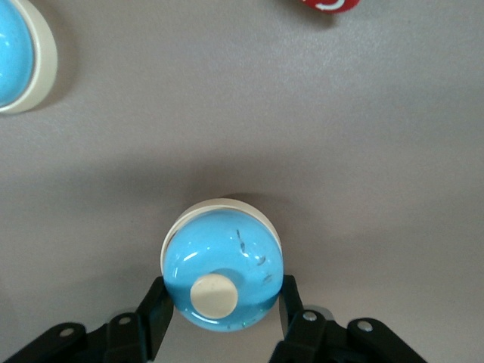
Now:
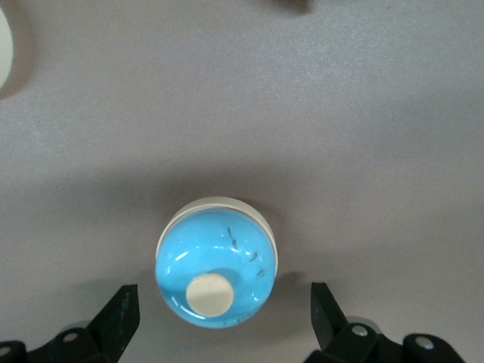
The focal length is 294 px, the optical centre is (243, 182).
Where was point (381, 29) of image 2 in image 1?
[401, 43]
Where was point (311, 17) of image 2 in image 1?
[337, 30]
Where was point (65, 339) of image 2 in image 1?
on the gripper
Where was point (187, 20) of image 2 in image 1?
[220, 34]
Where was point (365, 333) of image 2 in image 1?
on the gripper
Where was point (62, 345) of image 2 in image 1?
on the gripper
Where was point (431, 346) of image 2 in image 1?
on the gripper
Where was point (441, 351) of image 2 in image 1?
on the gripper
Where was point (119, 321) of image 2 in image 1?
on the gripper
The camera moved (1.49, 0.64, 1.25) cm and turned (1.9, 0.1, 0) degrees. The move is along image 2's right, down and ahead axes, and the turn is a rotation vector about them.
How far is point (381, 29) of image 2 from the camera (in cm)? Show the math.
In image 1: (401, 43)
Lens distortion: small
Without the rotation = (401, 43) rotated by (-1.9, -0.1, 0) degrees = (398, 55)
Disparity in y = 55 - 29 = 26 px
Pixels from centre = 55 - 182 = -127 px
Depth = (focal length * move down - pixels from centre * move ahead) / disparity = (294 * 0.64 - (-127) * 1.25) / 26 = (188.16 - (-158.75)) / 26 = 346.91 / 26 = 13.3 cm
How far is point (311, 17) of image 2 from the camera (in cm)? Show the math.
In image 1: (337, 30)
Lens distortion: small
Without the rotation = (337, 30) rotated by (-1.9, -0.1, 0) degrees = (335, 42)
Disparity in y = 42 - 17 = 25 px
Pixels from centre = 42 - 182 = -140 px
Depth = (focal length * move down - pixels from centre * move ahead) / disparity = (294 * 0.64 - (-140) * 1.25) / 25 = (188.16 - (-175)) / 25 = 363.16 / 25 = 14.5 cm
